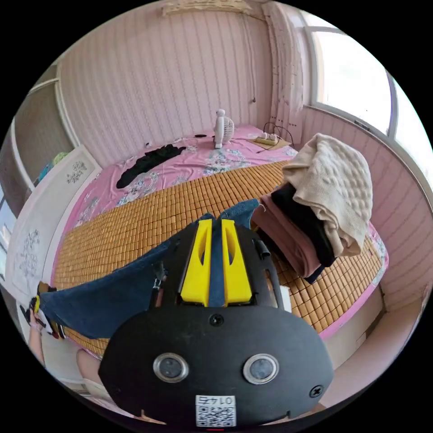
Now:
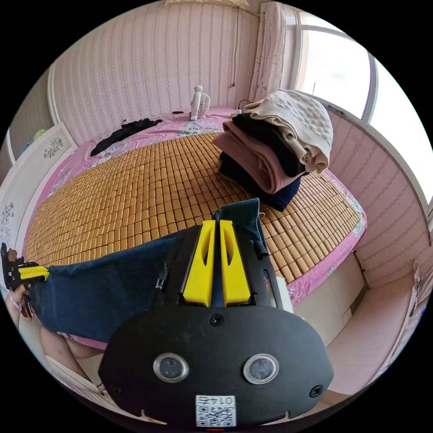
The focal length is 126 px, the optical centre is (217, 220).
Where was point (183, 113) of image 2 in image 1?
[207, 137]
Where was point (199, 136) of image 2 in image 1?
[227, 174]
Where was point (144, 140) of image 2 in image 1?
[170, 176]
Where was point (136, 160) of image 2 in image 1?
[166, 208]
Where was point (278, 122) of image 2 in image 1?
[323, 216]
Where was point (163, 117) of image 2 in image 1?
[186, 141]
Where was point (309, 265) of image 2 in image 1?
[323, 328]
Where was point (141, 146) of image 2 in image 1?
[168, 186]
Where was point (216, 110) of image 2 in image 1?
[240, 130]
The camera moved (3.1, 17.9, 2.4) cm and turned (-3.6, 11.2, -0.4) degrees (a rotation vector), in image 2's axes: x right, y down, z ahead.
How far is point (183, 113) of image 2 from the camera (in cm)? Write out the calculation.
Same point in image 1: (207, 137)
Lens distortion: too large to triangulate
Depth: about 96.0 cm
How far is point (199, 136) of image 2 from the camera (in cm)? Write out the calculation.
Same point in image 1: (227, 174)
Lens distortion: too large to triangulate
Depth: about 60.1 cm
